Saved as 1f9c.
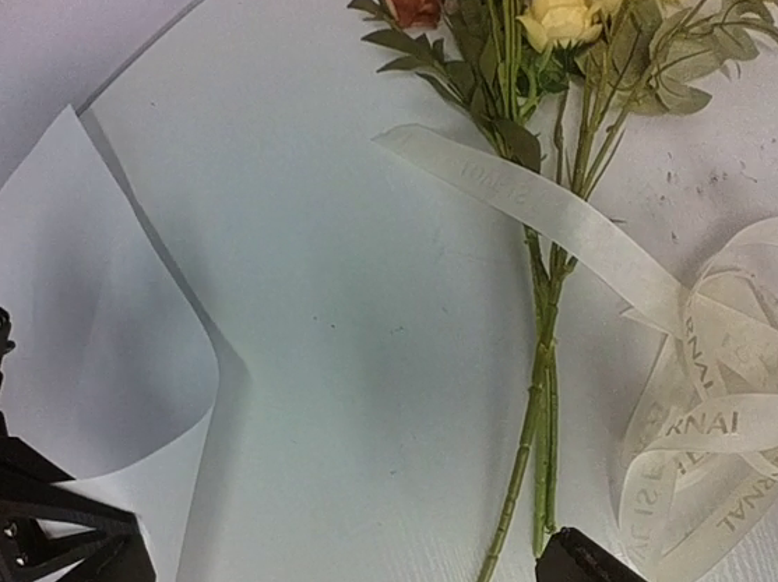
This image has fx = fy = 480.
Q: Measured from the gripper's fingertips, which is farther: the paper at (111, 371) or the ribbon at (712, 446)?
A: paper
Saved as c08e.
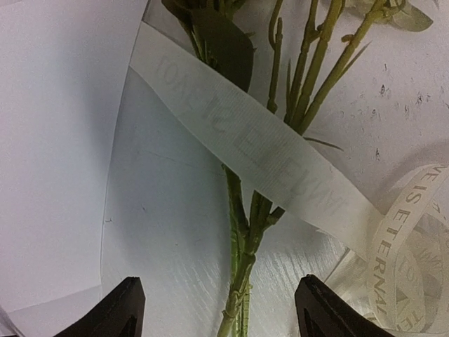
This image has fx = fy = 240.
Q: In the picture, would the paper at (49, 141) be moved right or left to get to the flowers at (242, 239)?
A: right
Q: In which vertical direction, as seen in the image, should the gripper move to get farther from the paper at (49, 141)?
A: down
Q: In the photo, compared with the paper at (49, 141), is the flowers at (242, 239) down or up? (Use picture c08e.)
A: down
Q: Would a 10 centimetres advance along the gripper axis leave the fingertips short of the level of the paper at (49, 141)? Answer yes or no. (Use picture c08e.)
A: No.
